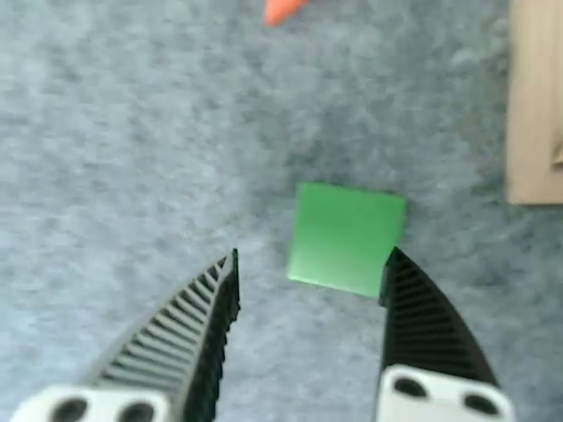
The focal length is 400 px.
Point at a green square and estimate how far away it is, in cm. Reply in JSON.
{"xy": [347, 232], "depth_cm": 13.3}
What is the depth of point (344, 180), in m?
0.137
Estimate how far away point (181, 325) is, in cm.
9.5
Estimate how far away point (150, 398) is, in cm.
7.2
